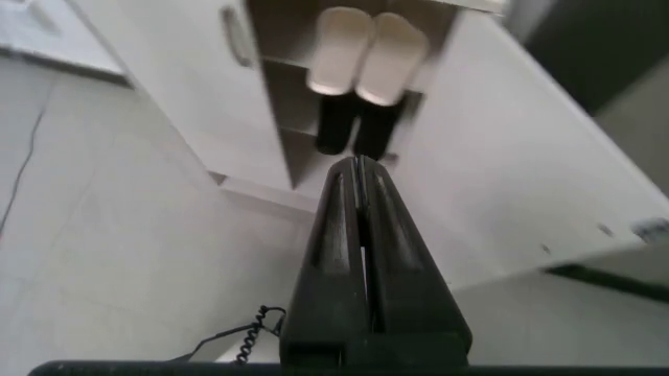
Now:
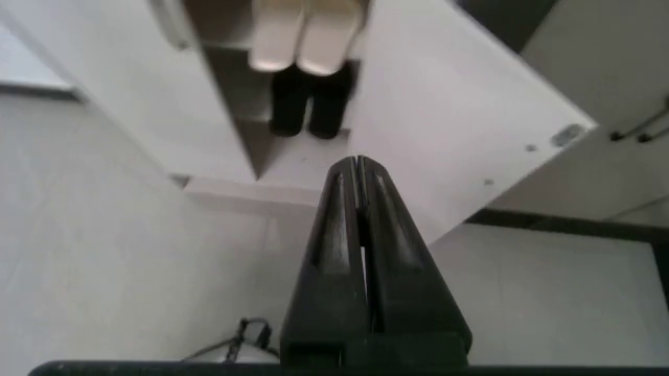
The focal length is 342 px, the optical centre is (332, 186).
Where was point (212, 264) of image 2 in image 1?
[238, 264]
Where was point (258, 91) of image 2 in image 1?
[307, 104]
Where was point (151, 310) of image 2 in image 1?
[174, 300]
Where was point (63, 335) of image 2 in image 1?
[91, 311]
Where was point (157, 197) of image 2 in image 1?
[193, 191]
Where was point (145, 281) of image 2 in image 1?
[172, 271]
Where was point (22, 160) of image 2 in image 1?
[75, 138]
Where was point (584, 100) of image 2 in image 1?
[662, 169]
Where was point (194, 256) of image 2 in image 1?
[222, 254]
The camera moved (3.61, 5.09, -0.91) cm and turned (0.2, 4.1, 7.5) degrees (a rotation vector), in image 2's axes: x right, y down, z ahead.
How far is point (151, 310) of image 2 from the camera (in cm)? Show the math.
Same point in image 1: (174, 300)
Lens distortion: small
Without the rotation = (174, 300) rotated by (-0.2, -4.1, -7.5) degrees = (160, 327)
Parallax in y = 327 - 310 = 17 px
Pixels from centre = 327 - 186 = 141 px
Depth = (focal length × move down - pixels from centre × move ahead) / parallax = (342 × 5.09 - 141 × (-0.91)) / 17 = (1740.78 - (-128.31)) / 17 = 1869.09 / 17 = 109.9 cm
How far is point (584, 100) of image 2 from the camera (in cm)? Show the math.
Same point in image 1: (662, 169)
Lens distortion: small
Without the rotation = (662, 169) rotated by (-0.2, -4.1, -7.5) degrees = (613, 132)
Parallax in y = 132 - 100 = 32 px
Pixels from centre = 132 - 186 = -54 px
Depth = (focal length × move down - pixels from centre × move ahead) / parallax = (342 × 5.09 - (-54) × (-0.91)) / 32 = (1740.78 - 49.14) / 32 = 1691.64 / 32 = 52.9 cm
